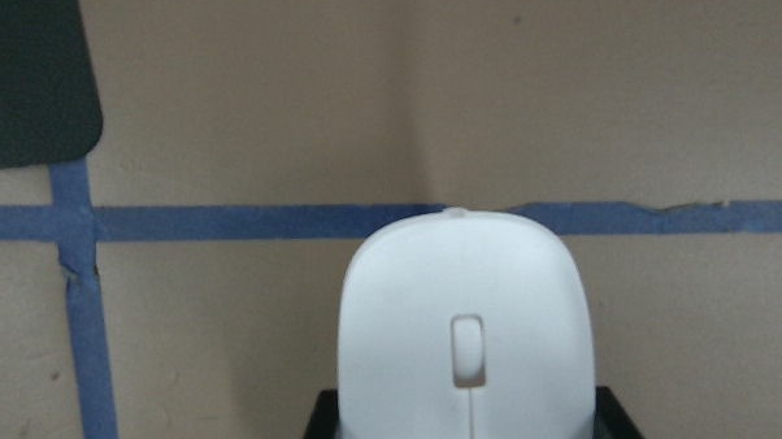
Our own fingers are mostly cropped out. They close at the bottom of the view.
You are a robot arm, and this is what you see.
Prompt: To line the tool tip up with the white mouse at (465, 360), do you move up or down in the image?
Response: Up, in the camera frame.

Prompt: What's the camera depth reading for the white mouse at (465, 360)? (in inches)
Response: The depth is 5.2 inches.

